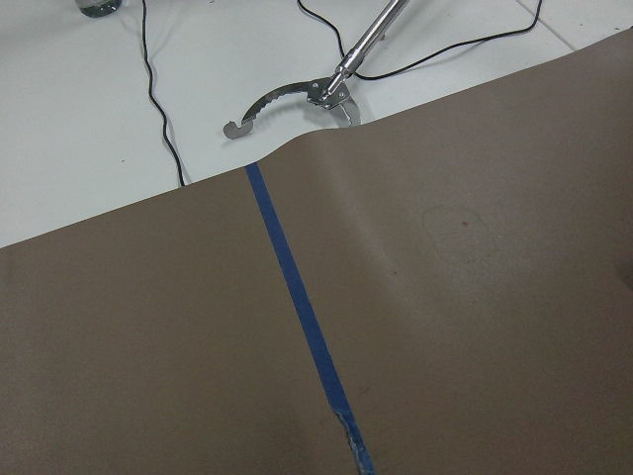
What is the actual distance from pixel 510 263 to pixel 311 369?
0.14 m

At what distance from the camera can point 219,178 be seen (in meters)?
0.36

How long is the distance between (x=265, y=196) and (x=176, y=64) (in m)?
0.38

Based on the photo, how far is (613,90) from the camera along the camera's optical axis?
0.36 m

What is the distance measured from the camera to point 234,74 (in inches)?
23.34

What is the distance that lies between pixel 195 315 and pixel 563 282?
0.23 metres

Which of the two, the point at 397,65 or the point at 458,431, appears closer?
the point at 458,431

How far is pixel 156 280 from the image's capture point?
1.035 feet

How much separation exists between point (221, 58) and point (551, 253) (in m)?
0.49

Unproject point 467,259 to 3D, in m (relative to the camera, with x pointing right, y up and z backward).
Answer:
(0.096, -0.012, -0.294)

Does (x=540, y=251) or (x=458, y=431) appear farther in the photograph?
(x=540, y=251)

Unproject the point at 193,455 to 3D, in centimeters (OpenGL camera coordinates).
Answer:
(-6.8, -11.8, -25.2)

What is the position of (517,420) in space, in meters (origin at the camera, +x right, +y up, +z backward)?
(0.105, -0.094, -0.240)

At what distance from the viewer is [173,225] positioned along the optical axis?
33.9cm

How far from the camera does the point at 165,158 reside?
0.52 metres

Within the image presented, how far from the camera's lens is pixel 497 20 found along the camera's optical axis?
0.59 meters

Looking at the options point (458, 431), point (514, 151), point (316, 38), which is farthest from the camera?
point (316, 38)

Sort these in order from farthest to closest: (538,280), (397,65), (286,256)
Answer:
(397,65) > (286,256) > (538,280)

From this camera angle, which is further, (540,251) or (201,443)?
(540,251)

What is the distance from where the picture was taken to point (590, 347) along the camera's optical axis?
0.26 metres

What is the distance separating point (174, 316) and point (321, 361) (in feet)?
0.34

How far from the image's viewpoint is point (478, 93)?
0.37 meters

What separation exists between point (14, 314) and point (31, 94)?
0.43 metres
